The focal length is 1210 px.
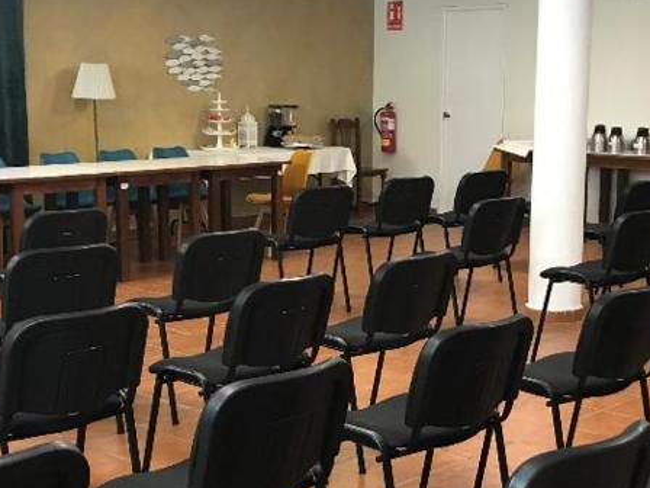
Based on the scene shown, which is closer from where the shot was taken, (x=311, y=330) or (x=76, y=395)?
(x=76, y=395)

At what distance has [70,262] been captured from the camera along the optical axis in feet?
17.2

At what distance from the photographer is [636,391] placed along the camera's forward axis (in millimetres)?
6061

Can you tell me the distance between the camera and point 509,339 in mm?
3703

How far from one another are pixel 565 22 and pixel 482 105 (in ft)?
17.9

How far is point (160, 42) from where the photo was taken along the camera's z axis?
12.2 meters

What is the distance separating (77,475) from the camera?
2412 mm

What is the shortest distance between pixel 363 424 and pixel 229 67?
944 centimetres

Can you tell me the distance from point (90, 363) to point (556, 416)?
6.03 ft

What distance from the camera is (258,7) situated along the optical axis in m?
13.0

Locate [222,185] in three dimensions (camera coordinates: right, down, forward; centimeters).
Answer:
(-85, -49, 1016)

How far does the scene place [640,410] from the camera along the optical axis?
572cm

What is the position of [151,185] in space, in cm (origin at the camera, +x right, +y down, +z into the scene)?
(-141, -48, 991)

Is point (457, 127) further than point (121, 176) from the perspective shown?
Yes

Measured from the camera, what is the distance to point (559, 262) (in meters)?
8.07

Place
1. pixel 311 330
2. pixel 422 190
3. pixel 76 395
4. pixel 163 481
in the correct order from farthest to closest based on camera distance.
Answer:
pixel 422 190 → pixel 311 330 → pixel 76 395 → pixel 163 481

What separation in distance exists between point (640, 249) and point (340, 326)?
2.35m

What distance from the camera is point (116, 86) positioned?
11.8 metres

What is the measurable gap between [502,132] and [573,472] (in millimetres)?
11019

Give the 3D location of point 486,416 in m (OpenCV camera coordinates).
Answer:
(0.52, 0.55, 3.84)

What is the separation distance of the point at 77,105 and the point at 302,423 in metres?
9.00

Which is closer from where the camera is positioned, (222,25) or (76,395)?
(76,395)

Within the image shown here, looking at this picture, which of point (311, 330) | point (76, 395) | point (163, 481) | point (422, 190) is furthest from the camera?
point (422, 190)
